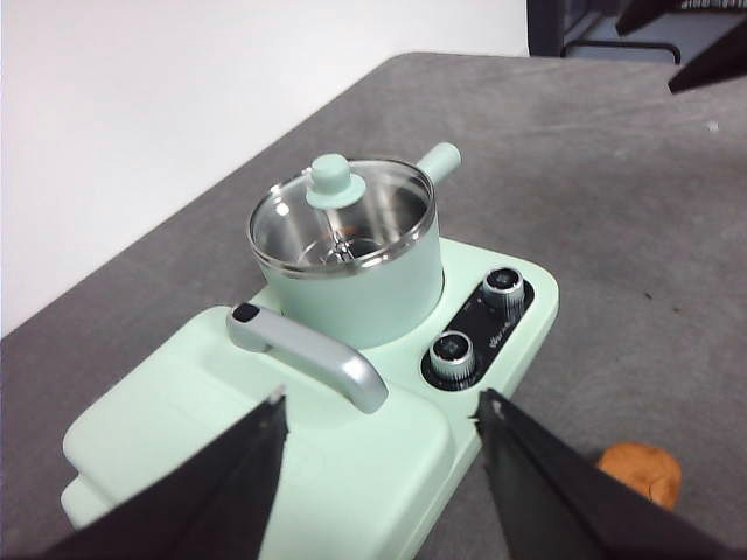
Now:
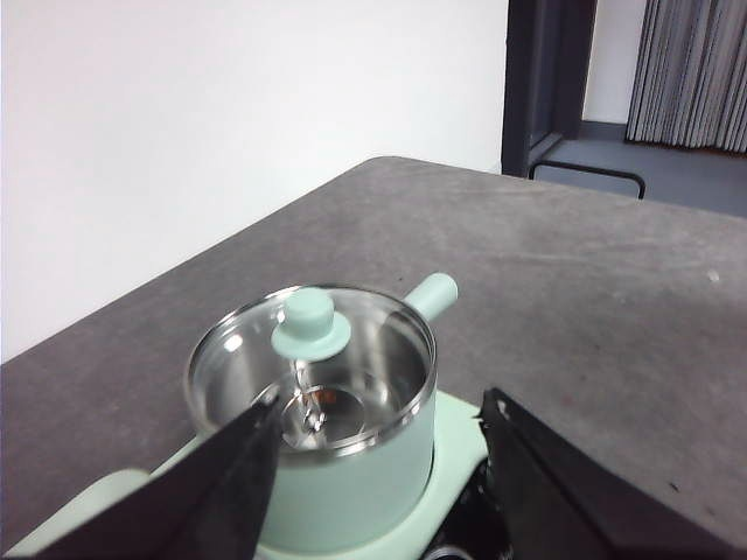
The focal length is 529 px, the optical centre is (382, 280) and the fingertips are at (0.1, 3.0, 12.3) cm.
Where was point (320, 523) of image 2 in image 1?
[354, 324]
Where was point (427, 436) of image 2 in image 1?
[435, 266]
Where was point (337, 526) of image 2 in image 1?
[367, 328]
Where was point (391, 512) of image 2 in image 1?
[408, 318]
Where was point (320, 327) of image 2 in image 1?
[340, 182]
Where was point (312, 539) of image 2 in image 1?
[349, 338]
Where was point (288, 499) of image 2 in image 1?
[329, 305]
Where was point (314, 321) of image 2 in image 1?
[335, 177]
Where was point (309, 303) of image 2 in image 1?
[330, 164]
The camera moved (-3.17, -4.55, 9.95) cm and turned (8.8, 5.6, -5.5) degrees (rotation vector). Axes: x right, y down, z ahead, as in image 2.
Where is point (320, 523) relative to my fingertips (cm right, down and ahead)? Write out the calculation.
Match in image 1: (354, 324)
Lens distortion: small
Without the rotation = (354, 324) rotated by (-8.8, -5.6, 5.5) degrees = (292, 403)
Disparity in y = 403 - 523 = -120 px
Pixels from centre = 403 - 280 = 123 px
Depth = (focal length * move down - pixels from centre * move ahead) / disparity = (529 * (-4.55) - 123 * 9.95) / (-120) = (-2406.95 - 1223.85) / (-120) = -3630.8 / (-120) = 30.3 cm
Right of the camera = (x - centre x) * depth / focal length = (320 - 382) * 30.3 / 529 = -3.6 cm
Down from the camera = (y - centre y) * depth / focal length = (523 - 280) * 30.3 / 529 = 13.9 cm
From the fingertips = (right, down, depth) - fingertips = (-3.6, 13.9, 30.3) - (0.1, 3.0, 12.3) = (-3.7, 10.9, 18.0) cm
Is that point where the fingertips would close? no
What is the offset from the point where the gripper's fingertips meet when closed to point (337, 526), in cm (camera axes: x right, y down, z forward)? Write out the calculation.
Match in image 1: (367, 328)
Lens distortion: small
Without the rotation = (367, 328) rotated by (-8.8, -5.6, 5.5) degrees = (305, 408)
Disparity in y = 408 - 526 = -118 px
Pixels from centre = 408 - 280 = 128 px
Depth = (focal length * move down - pixels from centre * move ahead) / disparity = (529 * (-4.55) - 128 * 9.95) / (-118) = (-2406.95 - 1273.6) / (-118) = -3680.55 / (-118) = 31.2 cm
Right of the camera = (x - centre x) * depth / focal length = (337 - 382) * 31.2 / 529 = -2.7 cm
Down from the camera = (y - centre y) * depth / focal length = (526 - 280) * 31.2 / 529 = 14.5 cm
From the fingertips = (right, down, depth) - fingertips = (-2.7, 14.5, 31.2) - (0.1, 3.0, 12.3) = (-2.8, 11.5, 18.9) cm
Is that point where the fingertips would close? no
